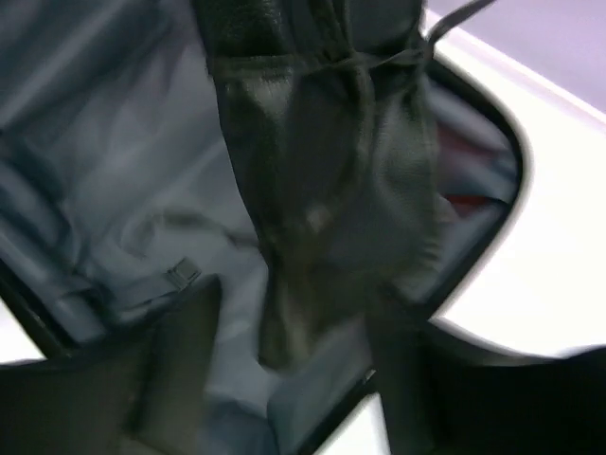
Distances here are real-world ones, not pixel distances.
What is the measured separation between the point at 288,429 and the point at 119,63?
0.400 meters

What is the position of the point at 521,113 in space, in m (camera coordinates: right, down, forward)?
(0.269, -0.145, 0.461)

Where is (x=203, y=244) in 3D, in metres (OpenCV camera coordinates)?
(-0.113, 0.015, 0.414)

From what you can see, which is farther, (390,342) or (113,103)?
(113,103)

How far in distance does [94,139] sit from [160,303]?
0.651ft

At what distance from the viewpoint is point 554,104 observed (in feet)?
1.524

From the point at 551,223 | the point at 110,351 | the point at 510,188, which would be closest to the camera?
the point at 110,351

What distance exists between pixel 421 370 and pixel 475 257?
0.284 metres

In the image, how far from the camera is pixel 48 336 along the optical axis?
30.1cm

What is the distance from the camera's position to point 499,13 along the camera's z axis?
1.400ft

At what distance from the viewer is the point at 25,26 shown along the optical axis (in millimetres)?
364

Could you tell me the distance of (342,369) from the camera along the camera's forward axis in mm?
305

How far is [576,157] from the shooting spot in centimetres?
44.6

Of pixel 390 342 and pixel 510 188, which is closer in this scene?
pixel 390 342

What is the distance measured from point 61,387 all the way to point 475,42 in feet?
1.840

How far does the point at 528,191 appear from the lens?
0.437 m

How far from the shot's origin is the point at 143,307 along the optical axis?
38.4cm

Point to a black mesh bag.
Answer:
(322,171)
